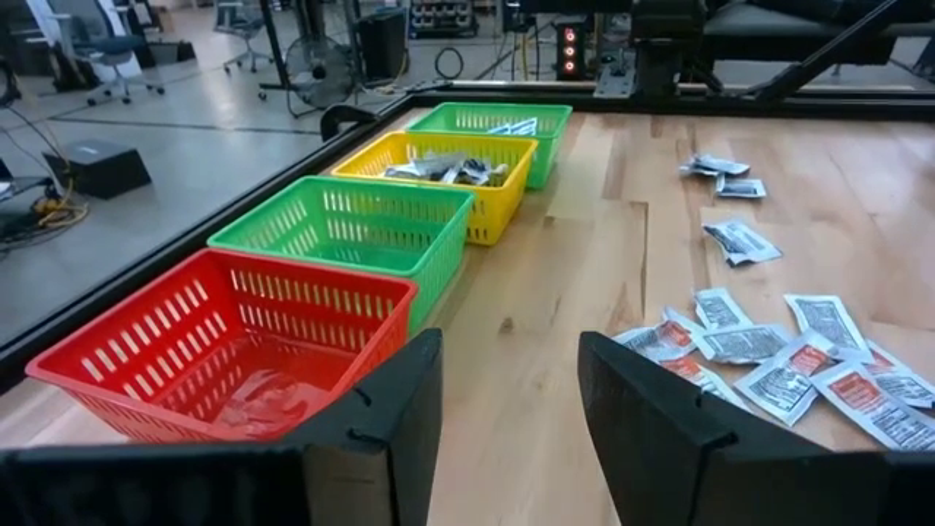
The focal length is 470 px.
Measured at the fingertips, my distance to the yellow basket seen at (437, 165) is 36.4 centimeters.
